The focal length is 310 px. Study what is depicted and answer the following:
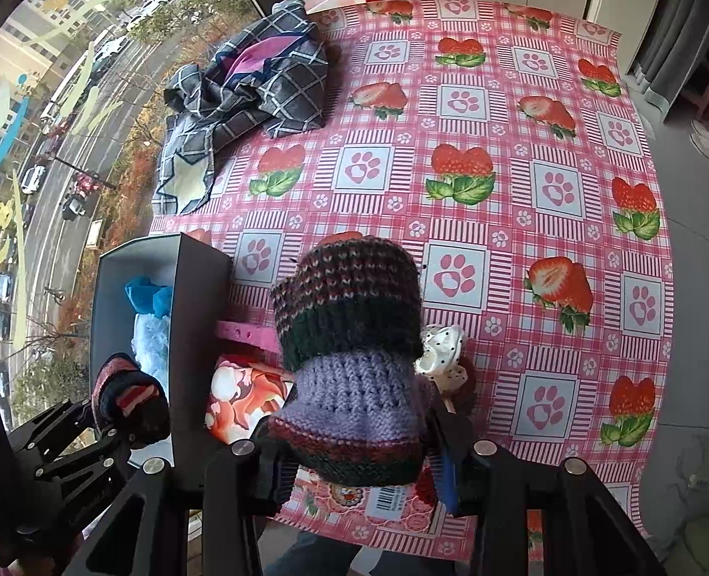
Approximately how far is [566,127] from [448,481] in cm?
44.9

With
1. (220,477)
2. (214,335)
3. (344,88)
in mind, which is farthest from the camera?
(344,88)

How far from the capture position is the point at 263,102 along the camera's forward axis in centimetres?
39.6

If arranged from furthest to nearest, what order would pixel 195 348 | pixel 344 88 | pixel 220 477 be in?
1. pixel 344 88
2. pixel 195 348
3. pixel 220 477

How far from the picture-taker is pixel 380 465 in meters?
0.072

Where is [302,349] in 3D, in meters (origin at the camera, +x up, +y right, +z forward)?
(-0.017, -0.015, 0.087)

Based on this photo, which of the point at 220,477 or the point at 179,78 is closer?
the point at 220,477

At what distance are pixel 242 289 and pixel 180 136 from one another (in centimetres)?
33.1

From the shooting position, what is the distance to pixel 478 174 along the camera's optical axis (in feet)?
1.071

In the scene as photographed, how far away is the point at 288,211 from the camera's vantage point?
382 mm

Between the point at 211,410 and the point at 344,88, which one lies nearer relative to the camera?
the point at 211,410

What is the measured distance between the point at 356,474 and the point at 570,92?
0.533 m

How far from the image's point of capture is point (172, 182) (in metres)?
0.426

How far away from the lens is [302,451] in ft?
0.247

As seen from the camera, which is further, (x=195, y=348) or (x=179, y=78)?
(x=179, y=78)

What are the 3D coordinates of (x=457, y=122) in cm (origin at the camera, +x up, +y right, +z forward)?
(22.0, 13.2, 34.6)

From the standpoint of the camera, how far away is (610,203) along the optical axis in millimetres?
275

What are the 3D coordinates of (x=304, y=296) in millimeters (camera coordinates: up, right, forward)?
(-2, -14, 88)

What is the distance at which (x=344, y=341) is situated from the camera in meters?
0.082

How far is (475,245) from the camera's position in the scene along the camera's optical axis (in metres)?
0.315

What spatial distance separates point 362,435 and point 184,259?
0.308 m

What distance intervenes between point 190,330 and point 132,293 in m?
0.131

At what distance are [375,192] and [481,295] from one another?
171mm
